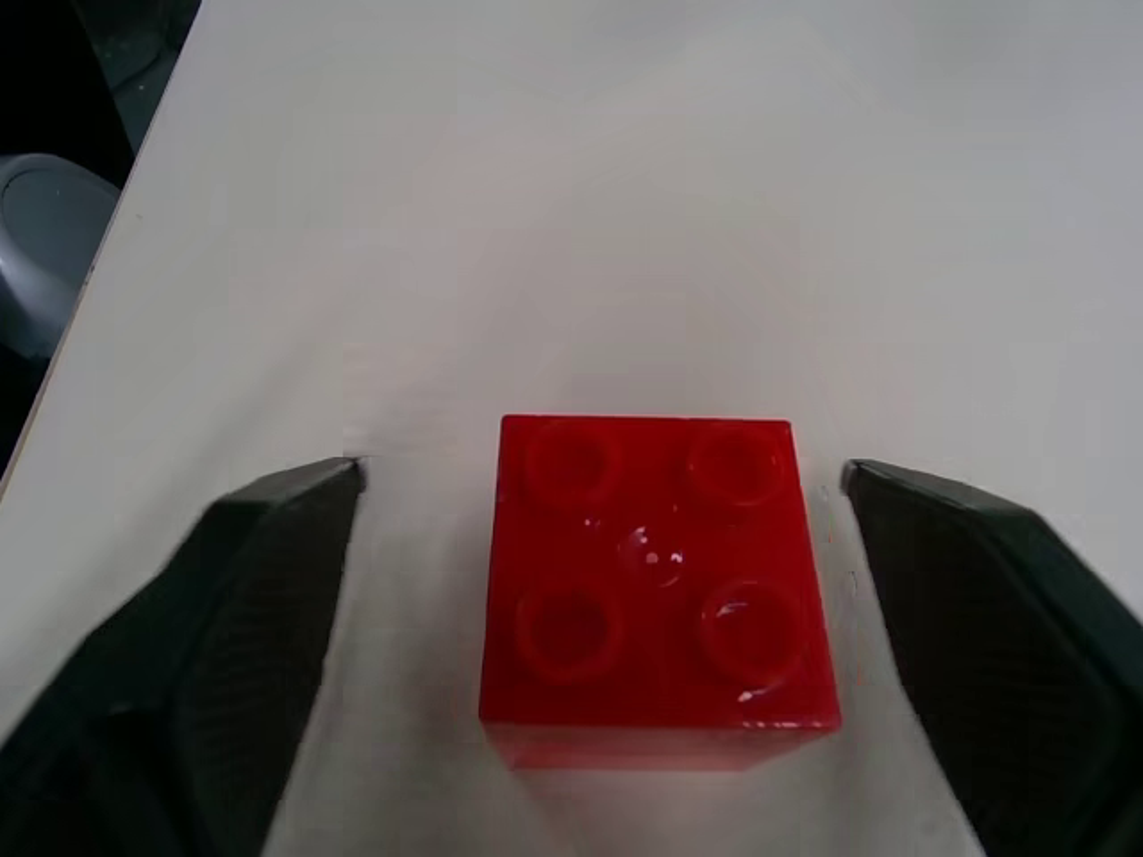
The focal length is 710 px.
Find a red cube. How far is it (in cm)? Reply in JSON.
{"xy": [656, 634], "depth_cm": 6.6}
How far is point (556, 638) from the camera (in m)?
0.07
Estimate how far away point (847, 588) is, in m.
0.09
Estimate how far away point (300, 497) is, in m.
0.08
